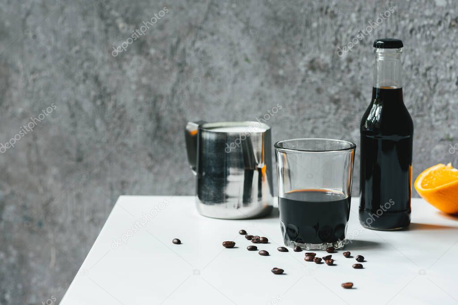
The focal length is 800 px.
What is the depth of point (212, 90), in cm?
115.5
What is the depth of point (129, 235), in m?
0.843
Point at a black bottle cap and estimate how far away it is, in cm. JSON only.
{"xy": [388, 43], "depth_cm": 80.1}
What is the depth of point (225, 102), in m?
1.157
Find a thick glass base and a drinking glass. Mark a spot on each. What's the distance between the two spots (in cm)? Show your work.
Thick glass base: at (316, 245), depth ≈ 79.2 cm
Drinking glass: at (314, 190), depth ≈ 79.4 cm
Gap across the image ≈ 5.4 cm
Depth gap = 79.4 - 79.2 = 0.2 cm
Distance = sqrt(gap across the image^2 + depth gap^2) = sqrt(5.4^2 + 0.2^2) = 5.4 cm
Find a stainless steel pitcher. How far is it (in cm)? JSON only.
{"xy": [231, 168], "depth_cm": 88.4}
